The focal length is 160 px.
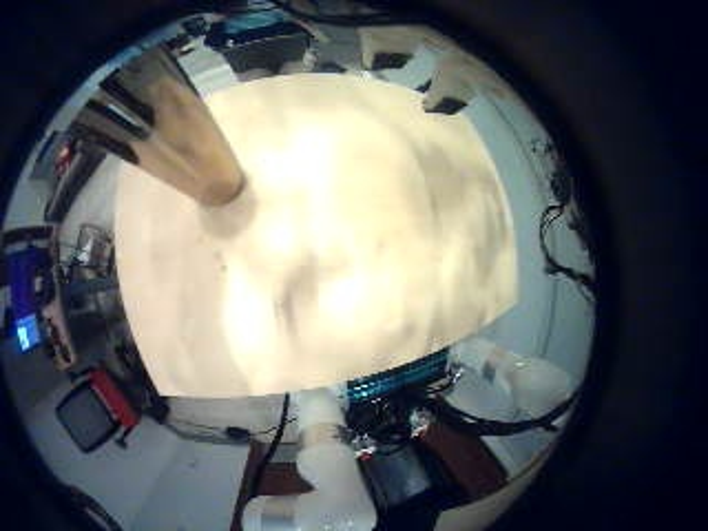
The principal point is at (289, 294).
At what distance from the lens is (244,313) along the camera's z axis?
0.936ft

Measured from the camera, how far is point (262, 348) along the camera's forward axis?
29.5cm

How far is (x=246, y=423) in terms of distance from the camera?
1.111 meters

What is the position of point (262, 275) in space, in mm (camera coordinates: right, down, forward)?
(-51, -32, 277)

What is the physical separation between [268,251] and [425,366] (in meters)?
0.508

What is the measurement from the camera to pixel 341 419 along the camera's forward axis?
10.98 inches

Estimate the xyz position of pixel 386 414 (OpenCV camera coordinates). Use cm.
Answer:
(29.2, 37.5, 39.6)

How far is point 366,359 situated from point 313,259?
22.2 cm

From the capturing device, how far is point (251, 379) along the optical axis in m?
0.305

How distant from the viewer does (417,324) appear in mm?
293

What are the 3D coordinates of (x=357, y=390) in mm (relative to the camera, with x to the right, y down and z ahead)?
(166, 245, 367)

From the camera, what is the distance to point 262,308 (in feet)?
0.933

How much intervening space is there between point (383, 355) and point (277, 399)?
3.431 feet

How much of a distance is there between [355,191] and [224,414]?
5.181ft

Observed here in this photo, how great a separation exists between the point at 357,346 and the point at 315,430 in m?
0.172

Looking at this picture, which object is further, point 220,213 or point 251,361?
point 251,361

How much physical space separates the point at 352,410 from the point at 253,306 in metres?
0.396

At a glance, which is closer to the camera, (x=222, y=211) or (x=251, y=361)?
(x=222, y=211)

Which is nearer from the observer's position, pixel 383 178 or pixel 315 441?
pixel 315 441

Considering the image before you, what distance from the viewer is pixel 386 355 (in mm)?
301

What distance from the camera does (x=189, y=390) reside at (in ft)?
1.016
